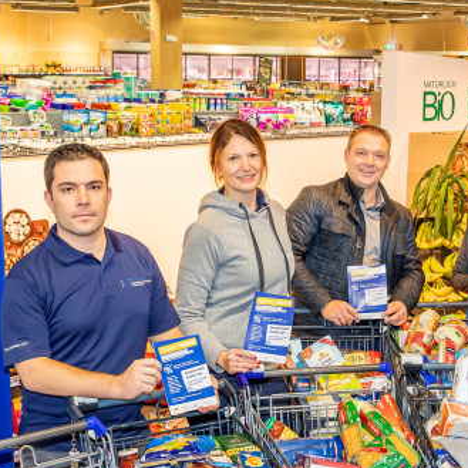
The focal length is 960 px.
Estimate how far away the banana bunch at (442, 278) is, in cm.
566.6
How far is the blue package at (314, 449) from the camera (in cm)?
298.2
